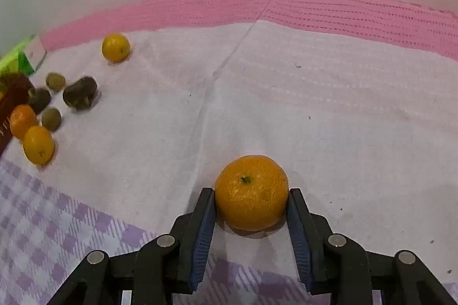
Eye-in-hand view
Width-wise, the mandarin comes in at 0.035 m.
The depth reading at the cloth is 0.160 m.
